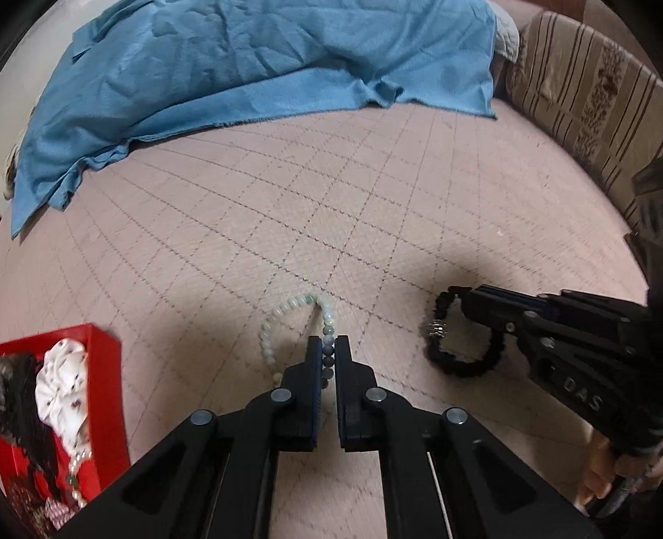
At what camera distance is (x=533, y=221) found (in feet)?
0.703

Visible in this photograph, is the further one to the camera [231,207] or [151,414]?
[231,207]

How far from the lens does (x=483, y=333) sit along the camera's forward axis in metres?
0.154

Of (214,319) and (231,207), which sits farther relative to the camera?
(231,207)

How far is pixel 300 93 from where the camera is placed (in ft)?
1.032

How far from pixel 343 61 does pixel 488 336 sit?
1.365 ft

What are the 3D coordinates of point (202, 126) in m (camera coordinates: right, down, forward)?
(-0.179, -0.201, 0.289)

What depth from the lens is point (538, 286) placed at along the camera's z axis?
0.572 ft

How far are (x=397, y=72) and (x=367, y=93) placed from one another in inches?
4.52

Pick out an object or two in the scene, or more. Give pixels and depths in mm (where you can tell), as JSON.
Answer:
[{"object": "bed", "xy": [373, 205], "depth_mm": 212}, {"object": "red box", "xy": [104, 374]}, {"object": "pale bead bracelet", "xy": [289, 327]}]

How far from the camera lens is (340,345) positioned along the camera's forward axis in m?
0.110

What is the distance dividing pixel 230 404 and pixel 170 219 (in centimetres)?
16.9

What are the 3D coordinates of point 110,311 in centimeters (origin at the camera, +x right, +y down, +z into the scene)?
(-17.9, 3.2, 15.1)

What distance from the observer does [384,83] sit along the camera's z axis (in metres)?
0.340

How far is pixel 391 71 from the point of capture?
13.86 inches

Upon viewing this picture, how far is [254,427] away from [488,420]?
0.145m

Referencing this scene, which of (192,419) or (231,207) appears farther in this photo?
(231,207)

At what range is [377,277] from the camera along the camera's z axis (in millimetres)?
176
